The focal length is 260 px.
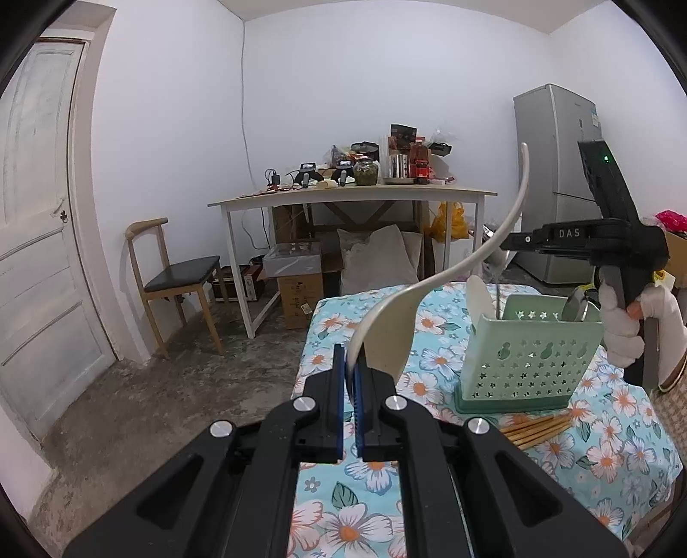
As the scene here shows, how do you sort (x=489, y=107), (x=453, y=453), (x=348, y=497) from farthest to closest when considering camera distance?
(x=489, y=107), (x=348, y=497), (x=453, y=453)

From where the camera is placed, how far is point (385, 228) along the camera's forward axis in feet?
5.149

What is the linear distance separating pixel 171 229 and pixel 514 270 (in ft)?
8.591

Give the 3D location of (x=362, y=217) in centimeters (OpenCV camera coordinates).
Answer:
(14.1, -54.1, 196.0)

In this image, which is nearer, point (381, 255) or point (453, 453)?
point (453, 453)

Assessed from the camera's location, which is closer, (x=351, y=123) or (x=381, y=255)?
(x=381, y=255)

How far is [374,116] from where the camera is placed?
186.3cm

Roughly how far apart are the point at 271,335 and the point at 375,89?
2.082 metres

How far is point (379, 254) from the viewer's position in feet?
4.997

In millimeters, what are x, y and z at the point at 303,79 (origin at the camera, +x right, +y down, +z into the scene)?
(-358, -1857, 1782)

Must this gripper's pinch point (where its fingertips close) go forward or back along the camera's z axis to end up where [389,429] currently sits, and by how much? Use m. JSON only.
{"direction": "back", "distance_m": 0.060}

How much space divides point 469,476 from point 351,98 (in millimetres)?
2429

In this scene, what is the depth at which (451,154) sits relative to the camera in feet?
6.246

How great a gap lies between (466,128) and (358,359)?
2.417 m

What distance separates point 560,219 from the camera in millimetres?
1412

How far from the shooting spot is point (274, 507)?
0.131ft

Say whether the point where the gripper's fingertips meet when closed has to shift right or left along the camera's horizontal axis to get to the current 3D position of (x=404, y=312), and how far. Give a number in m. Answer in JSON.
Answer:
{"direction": "right", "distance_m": 0.031}

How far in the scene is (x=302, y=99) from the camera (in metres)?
1.863

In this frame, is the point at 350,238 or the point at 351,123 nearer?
the point at 350,238

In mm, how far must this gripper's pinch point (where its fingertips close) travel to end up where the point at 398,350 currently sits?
30

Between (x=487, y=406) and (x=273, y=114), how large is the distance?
2533mm

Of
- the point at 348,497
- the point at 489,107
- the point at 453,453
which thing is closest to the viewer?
the point at 453,453

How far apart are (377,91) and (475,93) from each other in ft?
2.883

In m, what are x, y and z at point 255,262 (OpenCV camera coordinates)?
(-0.660, -0.195, 1.895)

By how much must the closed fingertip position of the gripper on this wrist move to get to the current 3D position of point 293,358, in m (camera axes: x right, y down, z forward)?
(-0.233, 0.287, 1.057)

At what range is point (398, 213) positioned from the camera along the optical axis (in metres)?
1.889

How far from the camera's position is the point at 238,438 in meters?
0.064
